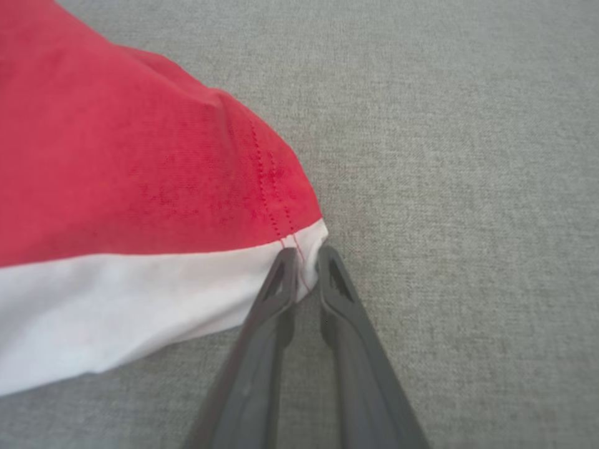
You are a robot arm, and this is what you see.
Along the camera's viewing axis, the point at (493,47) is 15.4 centimetres out.
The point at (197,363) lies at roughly 9.0 centimetres from the camera.
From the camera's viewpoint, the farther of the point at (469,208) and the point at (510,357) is the point at (469,208).
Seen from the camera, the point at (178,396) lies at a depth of 8.7 centimetres.
